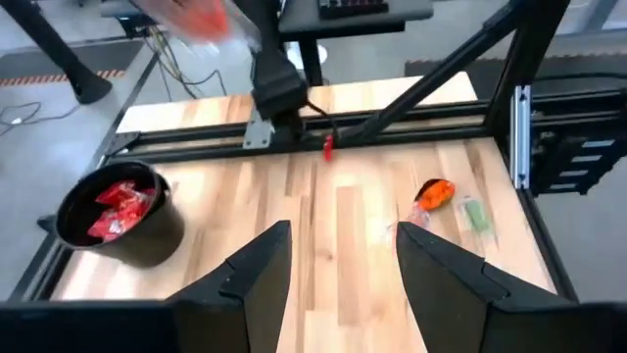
In the image, to point at the black cup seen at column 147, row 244, up or down for the end effector?
A. down B. up
A
does the gripper need to shift left to line up with the black cup
A. No B. Yes
B
How far ahead of the fingertips, along the approach axis, is the black cup?
A. 0.290 metres B. 0.205 metres C. 0.145 metres
A
